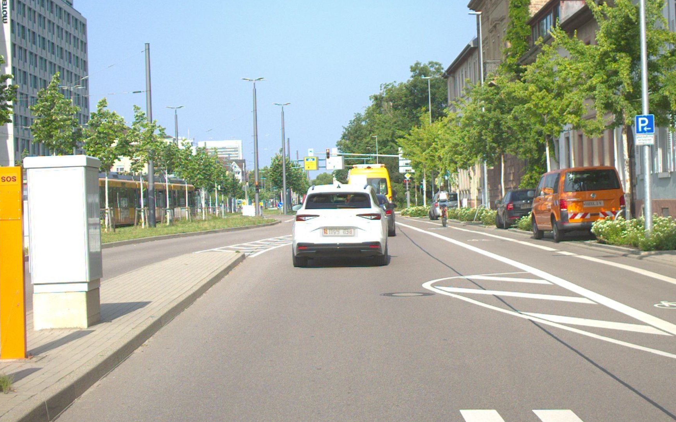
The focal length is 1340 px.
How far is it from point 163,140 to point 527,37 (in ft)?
70.4

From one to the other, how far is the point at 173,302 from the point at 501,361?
20.5 feet

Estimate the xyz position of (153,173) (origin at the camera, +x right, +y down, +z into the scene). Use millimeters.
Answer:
(-9092, -1856, 65782)

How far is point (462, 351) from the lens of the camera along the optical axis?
42.7 ft

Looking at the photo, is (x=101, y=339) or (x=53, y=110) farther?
(x=53, y=110)

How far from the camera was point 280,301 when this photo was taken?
732 inches

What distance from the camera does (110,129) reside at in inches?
2183

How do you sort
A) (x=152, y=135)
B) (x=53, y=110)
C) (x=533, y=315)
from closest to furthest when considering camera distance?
(x=533, y=315) < (x=53, y=110) < (x=152, y=135)

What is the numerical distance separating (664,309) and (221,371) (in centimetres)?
757

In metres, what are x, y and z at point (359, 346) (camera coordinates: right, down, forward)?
(0.22, 1.36, 13.40)

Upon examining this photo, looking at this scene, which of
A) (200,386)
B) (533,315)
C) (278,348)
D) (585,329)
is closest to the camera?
(200,386)

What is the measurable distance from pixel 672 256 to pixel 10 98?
18480 millimetres

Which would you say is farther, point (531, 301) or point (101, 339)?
point (531, 301)

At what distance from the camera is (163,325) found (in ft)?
46.9

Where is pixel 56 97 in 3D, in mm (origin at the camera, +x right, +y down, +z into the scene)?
(-9599, -3855, 45582)

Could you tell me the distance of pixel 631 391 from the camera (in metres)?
10.5

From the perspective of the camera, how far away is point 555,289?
2021 centimetres

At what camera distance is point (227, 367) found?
1206cm

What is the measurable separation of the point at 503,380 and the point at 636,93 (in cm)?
2110

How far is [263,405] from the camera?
9.72m

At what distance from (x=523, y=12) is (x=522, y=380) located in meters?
64.7

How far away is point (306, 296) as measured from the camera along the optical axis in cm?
1938

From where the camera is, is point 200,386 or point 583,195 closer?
point 200,386
